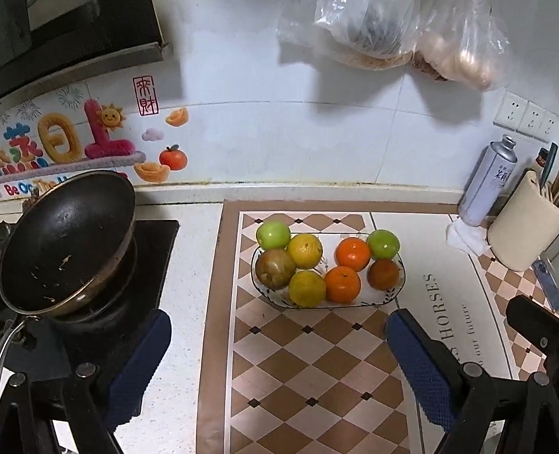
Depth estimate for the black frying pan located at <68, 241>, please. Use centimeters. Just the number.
45.2
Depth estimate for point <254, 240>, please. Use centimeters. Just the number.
55.9
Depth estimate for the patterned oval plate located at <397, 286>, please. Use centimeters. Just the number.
46.2
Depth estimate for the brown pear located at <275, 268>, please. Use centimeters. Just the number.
43.7
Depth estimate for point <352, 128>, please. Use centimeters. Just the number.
51.9
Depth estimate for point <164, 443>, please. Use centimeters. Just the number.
29.1
